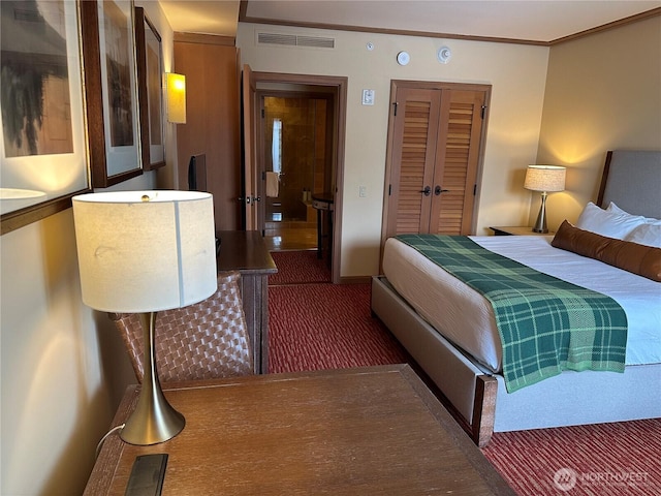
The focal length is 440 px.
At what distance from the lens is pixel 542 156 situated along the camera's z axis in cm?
486

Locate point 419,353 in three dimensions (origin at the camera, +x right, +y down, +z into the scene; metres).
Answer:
(0.58, 0.68, 2.86)

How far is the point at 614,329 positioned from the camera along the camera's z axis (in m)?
2.23

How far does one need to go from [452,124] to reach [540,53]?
1.21 metres

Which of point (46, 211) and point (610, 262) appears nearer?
point (46, 211)

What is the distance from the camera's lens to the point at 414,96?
15.0ft

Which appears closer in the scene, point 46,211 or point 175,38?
point 46,211

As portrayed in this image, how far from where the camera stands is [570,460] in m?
2.17

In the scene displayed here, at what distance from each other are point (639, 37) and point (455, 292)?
2.96m

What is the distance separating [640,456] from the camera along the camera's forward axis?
2.21 metres

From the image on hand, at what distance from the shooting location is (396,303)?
3289 mm

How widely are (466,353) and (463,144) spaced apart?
9.91 feet

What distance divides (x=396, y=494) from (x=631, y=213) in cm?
359

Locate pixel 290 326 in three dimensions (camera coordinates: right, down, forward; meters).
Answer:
(-0.34, 0.66, 3.75)

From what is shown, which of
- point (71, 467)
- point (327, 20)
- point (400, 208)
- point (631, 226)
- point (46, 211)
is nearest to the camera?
point (46, 211)

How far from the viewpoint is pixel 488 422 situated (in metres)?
2.21

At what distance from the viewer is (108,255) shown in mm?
877

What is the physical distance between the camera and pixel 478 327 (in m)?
2.26

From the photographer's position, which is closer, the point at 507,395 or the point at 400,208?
the point at 507,395

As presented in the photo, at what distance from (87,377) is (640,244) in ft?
10.8

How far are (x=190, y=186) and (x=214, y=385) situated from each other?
44.2 inches

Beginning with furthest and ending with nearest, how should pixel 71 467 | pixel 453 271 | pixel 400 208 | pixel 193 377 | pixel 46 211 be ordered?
pixel 400 208 → pixel 453 271 → pixel 193 377 → pixel 71 467 → pixel 46 211

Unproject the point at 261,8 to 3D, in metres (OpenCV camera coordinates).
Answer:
(-0.58, -2.01, 3.72)
